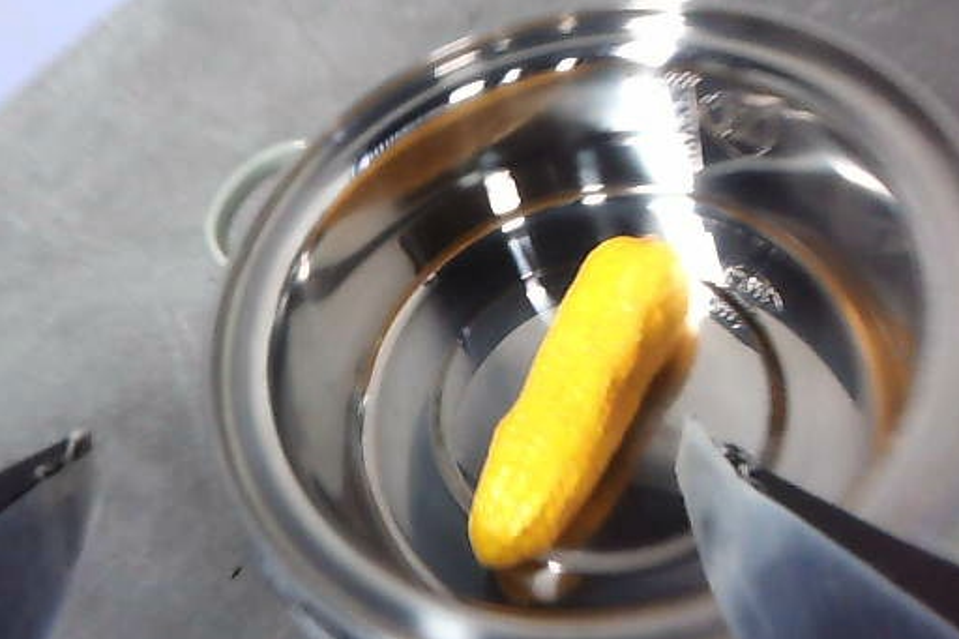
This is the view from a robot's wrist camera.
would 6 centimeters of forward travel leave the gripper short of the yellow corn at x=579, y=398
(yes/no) yes
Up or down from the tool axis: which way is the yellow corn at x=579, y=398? down
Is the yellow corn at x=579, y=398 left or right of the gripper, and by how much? right 6.1 centimeters
